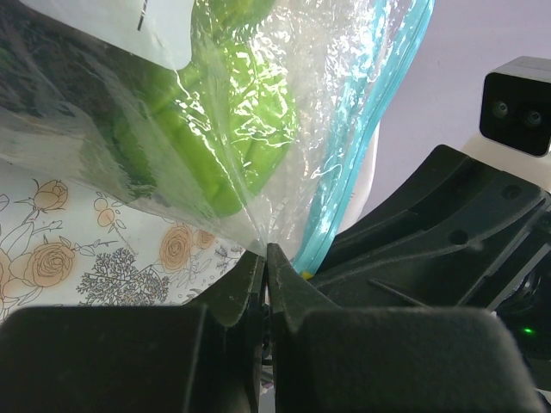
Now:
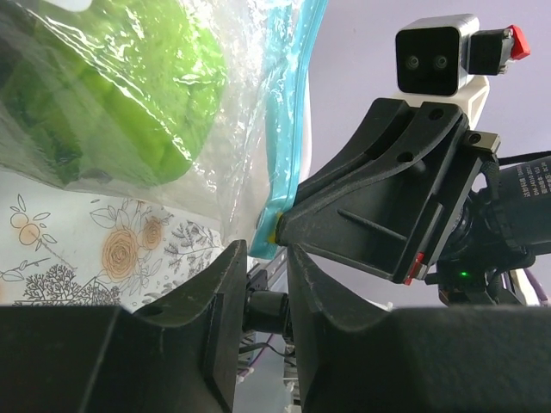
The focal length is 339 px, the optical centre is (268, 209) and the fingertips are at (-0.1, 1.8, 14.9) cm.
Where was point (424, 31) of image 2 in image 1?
[519, 80]
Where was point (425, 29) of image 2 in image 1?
[521, 78]
